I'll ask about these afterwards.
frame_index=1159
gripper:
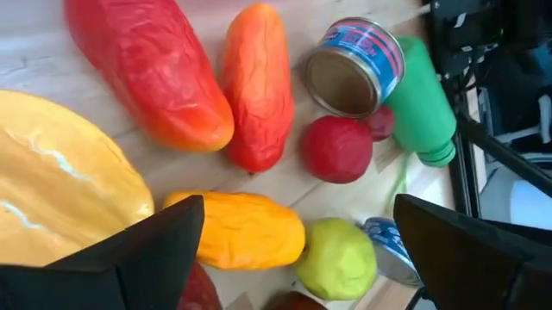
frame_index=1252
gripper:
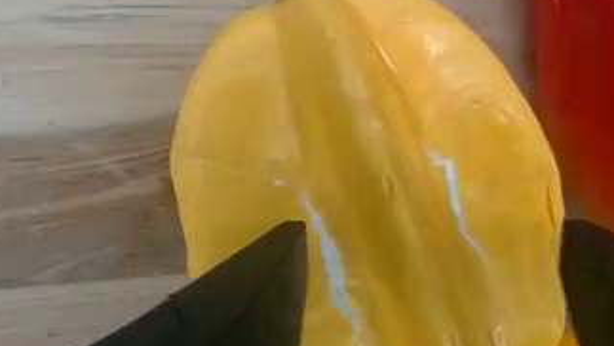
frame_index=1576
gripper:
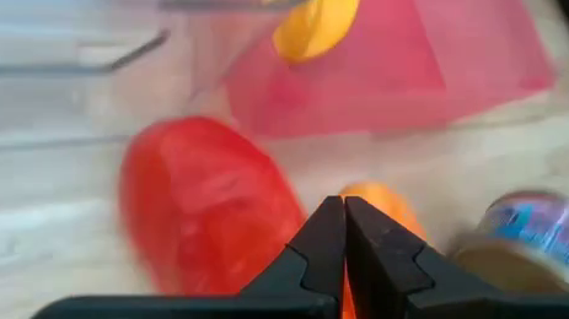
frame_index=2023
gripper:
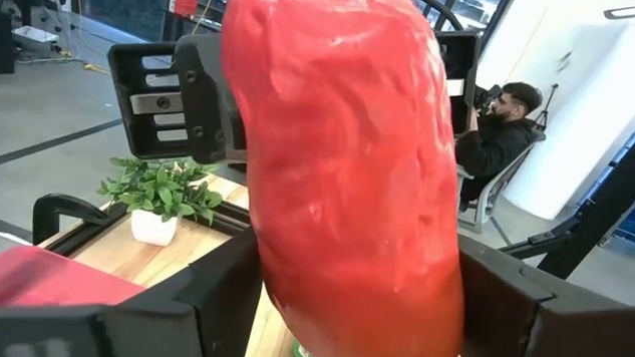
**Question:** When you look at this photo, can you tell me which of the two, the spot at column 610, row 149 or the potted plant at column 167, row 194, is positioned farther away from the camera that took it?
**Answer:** The spot at column 610, row 149

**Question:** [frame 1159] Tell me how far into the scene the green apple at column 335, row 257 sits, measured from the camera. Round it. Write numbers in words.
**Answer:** Twenty-three centimetres

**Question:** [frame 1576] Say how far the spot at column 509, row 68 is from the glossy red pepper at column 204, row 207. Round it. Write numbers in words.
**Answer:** Twenty-one centimetres

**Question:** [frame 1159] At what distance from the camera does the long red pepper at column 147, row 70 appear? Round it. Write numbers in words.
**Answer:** Fifteen centimetres

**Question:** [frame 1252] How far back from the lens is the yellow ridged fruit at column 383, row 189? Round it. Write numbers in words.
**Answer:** Ten centimetres

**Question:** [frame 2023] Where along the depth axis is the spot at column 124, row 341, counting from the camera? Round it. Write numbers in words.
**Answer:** Four centimetres

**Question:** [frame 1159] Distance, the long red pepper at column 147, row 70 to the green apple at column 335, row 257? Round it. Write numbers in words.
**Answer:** Twenty centimetres

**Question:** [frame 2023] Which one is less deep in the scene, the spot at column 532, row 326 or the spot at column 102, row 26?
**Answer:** The spot at column 532, row 326

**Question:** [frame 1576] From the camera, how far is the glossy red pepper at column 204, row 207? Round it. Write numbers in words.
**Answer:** Fourteen centimetres

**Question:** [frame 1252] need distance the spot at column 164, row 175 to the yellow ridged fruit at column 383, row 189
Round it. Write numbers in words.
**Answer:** Seven centimetres

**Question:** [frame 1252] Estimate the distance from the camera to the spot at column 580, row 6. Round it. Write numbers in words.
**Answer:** Thirteen centimetres

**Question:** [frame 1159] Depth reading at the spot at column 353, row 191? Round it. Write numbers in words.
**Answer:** Thirty-four centimetres

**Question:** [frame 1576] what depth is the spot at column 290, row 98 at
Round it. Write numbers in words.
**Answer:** Fifteen centimetres

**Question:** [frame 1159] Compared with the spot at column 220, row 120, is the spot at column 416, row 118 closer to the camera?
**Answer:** No

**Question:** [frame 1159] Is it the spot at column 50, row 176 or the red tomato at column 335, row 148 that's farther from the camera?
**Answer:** The red tomato at column 335, row 148

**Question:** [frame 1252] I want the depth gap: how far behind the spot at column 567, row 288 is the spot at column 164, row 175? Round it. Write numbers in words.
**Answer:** Six centimetres

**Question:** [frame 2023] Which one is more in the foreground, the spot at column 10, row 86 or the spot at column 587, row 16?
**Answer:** The spot at column 10, row 86

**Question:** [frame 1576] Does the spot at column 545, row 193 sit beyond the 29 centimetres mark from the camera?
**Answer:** No

